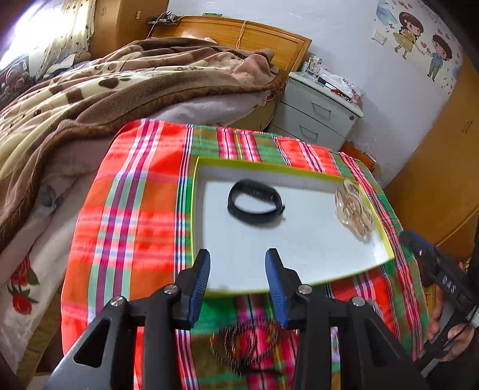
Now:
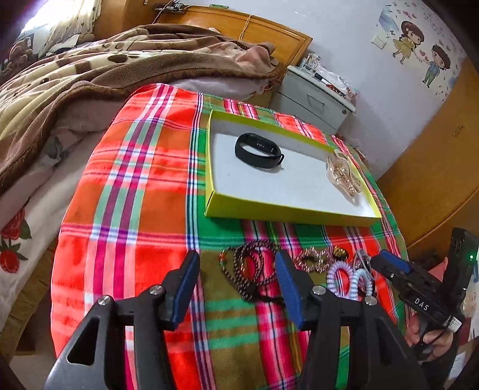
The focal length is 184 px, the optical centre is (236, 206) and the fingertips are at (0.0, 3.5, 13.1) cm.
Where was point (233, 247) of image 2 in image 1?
[224, 329]
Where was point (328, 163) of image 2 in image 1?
[337, 197]
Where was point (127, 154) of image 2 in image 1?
[110, 224]
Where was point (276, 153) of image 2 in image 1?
[276, 201]
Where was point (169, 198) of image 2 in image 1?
[156, 279]
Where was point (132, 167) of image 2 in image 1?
[116, 241]
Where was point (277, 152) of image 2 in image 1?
[277, 200]
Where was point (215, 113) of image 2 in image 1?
[203, 160]
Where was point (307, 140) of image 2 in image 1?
[313, 174]
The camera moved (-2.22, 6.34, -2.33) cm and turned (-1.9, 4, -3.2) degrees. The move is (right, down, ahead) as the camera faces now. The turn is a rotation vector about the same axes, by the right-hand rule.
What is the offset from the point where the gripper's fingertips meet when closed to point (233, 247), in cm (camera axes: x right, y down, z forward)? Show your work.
Match in image 1: (224, 329)
Lens distortion: too large to triangulate
Depth ≈ 15.8 cm
Right of the camera = (x - centre x) * depth / focal length = (233 - 236) * 15.8 / 184 = -0.3 cm
Down from the camera = (y - centre y) * depth / focal length = (247 - 206) * 15.8 / 184 = 3.5 cm
From the fingertips = (right, down, depth) - fingertips = (-0.3, 3.5, 15.8) - (0.0, 3.5, 13.1) = (-0.3, 0.0, 2.7) cm
Would closing now pinch that exact spot? no
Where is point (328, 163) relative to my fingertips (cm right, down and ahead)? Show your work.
Match in image 1: (337, 197)
Lens distortion: too large to triangulate
Depth ≈ 29.6 cm
Right of the camera ≈ 16.4 cm
Down from the camera ≈ -7.6 cm
From the fingertips = (right, down, depth) - fingertips = (16.4, -7.6, 29.6) - (0.0, 3.5, 13.1) = (16.4, -11.1, 16.5) cm
Would closing now pinch that exact spot? no
